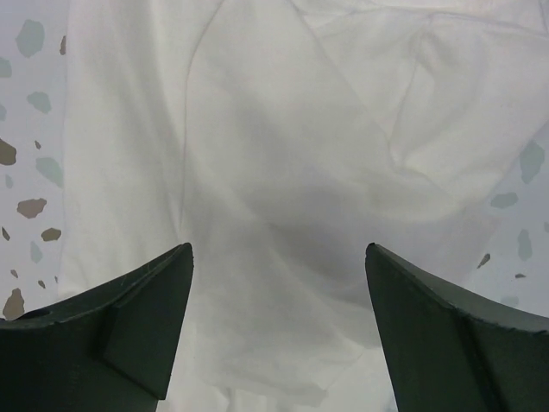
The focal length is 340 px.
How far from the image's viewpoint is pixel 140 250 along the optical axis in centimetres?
20.9

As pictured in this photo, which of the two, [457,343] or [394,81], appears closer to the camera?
[457,343]

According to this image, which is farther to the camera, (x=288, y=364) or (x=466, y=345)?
(x=288, y=364)

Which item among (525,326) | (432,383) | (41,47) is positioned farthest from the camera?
(41,47)

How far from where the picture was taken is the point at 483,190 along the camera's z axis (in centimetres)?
18.3

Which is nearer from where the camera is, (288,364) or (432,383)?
(432,383)

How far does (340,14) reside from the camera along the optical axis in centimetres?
17.6

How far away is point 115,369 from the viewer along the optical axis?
3.16 inches

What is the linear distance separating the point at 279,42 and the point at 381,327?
0.488 ft

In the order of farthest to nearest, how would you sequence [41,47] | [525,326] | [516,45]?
[41,47] → [516,45] → [525,326]

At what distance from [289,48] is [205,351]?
0.615ft

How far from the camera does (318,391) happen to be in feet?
0.70

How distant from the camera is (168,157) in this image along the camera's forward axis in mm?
198

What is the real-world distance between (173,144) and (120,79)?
0.05m

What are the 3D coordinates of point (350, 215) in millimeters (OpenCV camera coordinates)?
(43, 5, 193)

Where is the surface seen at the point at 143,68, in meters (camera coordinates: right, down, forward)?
(-0.073, -0.077, 0.191)

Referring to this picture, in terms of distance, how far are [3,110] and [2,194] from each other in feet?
0.17

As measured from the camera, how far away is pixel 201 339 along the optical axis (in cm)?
21.5

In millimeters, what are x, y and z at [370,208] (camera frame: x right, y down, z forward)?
(54, 1, 191)

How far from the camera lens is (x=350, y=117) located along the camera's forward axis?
18.4 cm

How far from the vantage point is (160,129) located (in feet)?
0.64

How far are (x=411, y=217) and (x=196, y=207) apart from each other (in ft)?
0.41

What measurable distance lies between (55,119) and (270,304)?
16.8 centimetres
